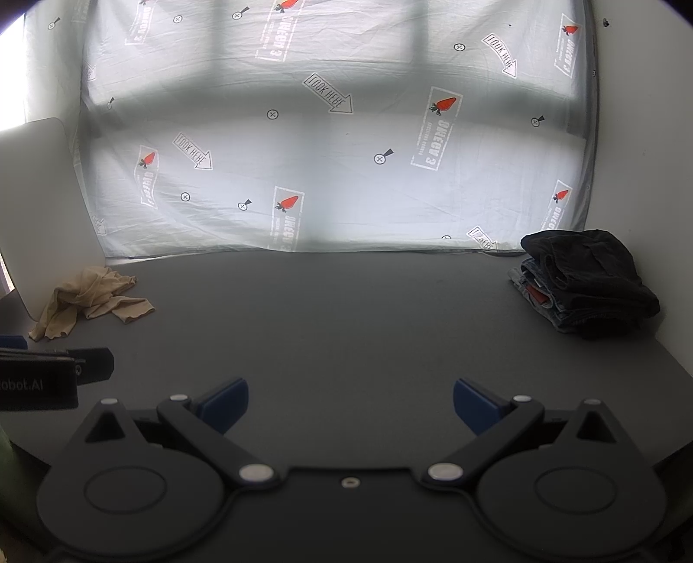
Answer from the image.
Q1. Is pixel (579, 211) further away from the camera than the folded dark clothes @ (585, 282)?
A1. Yes.

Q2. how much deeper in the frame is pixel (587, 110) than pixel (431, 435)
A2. 0.265 m.

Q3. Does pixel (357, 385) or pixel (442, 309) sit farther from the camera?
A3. Pixel (442, 309).

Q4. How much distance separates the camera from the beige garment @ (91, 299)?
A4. 0.620 m.

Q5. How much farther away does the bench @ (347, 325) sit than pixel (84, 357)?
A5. 0.503 m.

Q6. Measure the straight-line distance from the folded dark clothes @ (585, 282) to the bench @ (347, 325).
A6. 0.494 m.

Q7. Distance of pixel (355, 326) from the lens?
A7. 0.625 m.

